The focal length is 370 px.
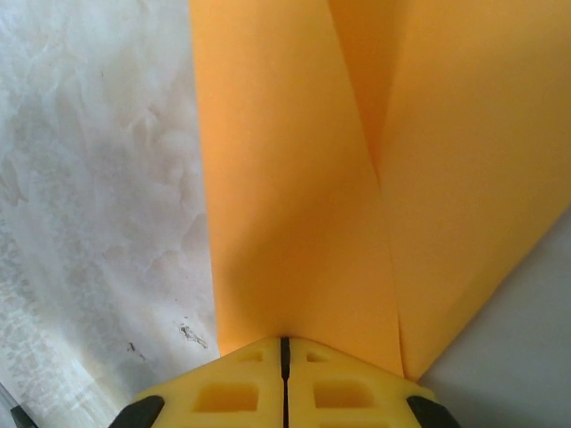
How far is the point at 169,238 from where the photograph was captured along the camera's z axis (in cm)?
11.6

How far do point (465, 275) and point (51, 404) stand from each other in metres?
0.408

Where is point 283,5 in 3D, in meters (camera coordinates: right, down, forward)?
(0.000, -0.038, 0.067)

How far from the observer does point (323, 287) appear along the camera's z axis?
0.080 meters

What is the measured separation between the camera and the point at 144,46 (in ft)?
0.316

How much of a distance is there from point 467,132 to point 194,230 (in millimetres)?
75

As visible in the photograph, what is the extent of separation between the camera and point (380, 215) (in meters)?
0.069

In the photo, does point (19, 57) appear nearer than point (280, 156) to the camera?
No

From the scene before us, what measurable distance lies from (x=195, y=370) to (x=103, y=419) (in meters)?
0.214

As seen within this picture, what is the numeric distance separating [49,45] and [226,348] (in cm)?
12.1

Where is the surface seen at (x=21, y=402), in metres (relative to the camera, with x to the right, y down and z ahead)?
(-0.344, 0.245, 0.477)

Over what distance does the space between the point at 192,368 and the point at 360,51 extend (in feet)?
0.388

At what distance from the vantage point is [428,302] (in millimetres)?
67

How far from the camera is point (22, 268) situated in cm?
25.4

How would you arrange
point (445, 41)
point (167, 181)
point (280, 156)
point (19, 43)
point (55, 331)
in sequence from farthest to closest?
point (55, 331)
point (19, 43)
point (167, 181)
point (280, 156)
point (445, 41)

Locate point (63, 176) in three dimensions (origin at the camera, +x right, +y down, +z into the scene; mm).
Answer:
(-95, -16, 157)

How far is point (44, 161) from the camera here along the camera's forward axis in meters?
0.167

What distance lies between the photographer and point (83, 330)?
8.05 inches

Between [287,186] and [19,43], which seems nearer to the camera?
[287,186]

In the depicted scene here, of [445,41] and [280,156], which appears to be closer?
[445,41]

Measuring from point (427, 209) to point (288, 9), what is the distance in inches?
1.71

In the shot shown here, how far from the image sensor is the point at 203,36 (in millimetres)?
81

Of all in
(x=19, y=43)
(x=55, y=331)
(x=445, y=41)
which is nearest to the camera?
(x=445, y=41)
